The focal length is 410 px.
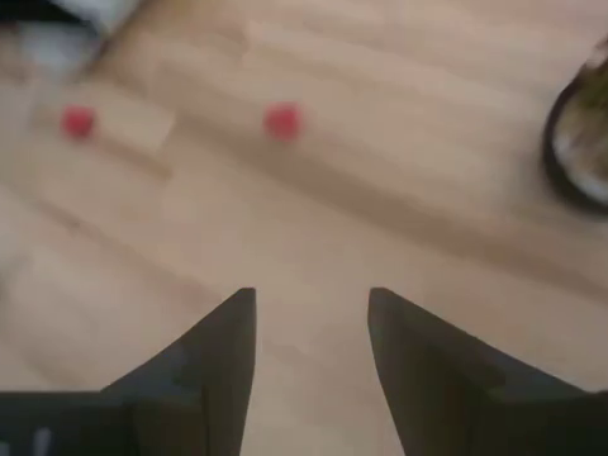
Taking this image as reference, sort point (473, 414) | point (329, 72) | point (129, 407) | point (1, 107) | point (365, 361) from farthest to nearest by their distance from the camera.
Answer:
point (1, 107)
point (329, 72)
point (365, 361)
point (473, 414)
point (129, 407)

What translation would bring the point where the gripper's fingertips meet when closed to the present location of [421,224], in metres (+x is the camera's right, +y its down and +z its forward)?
(0.085, -0.021, 0.210)

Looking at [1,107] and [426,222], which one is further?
[1,107]

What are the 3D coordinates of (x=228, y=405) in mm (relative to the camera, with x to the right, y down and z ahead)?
(-13, 31, 70)

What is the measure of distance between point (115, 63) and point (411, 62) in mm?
299

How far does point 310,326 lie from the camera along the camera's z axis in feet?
1.04

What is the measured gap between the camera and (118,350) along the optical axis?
1.138 feet

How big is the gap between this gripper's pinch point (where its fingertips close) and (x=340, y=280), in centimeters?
21.5

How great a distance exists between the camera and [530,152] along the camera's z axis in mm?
315

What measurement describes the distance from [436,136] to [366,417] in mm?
221

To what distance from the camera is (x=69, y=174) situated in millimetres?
400

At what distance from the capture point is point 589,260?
0.955 ft

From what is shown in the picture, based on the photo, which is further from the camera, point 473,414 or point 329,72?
point 329,72

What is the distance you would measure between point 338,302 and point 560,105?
7.71 inches

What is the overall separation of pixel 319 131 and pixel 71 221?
255 mm

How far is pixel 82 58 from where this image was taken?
1.348ft

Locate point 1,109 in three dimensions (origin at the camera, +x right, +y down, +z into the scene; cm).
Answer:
(-34.2, -13.4, 44.1)

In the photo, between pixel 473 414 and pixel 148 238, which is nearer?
pixel 473 414

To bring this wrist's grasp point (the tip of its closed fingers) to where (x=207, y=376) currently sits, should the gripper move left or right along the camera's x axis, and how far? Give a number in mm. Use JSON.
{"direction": "left", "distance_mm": 18}

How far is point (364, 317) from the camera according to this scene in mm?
312

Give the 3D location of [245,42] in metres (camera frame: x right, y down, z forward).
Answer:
(-0.057, -0.179, 0.391)

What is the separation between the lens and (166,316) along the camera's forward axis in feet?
1.13

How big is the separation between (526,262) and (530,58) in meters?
0.16

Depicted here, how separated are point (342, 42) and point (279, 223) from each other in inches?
6.84

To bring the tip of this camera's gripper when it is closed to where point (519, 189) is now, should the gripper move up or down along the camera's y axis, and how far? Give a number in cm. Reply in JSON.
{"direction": "up", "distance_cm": 4.7}

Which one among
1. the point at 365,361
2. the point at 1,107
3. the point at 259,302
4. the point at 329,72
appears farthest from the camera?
the point at 1,107

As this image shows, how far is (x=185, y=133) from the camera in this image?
38.2 cm
